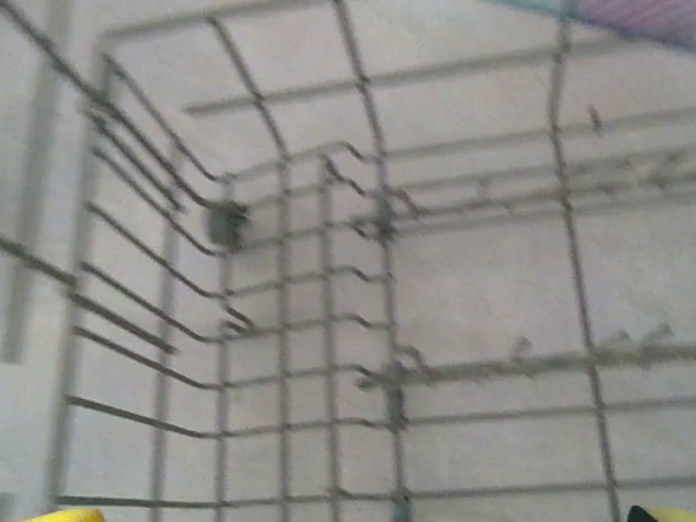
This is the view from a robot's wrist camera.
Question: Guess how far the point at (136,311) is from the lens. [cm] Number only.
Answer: 44.9

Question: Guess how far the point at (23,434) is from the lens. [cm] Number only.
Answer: 42.9

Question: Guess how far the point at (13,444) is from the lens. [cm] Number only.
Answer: 42.7

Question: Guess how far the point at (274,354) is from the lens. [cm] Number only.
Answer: 41.3

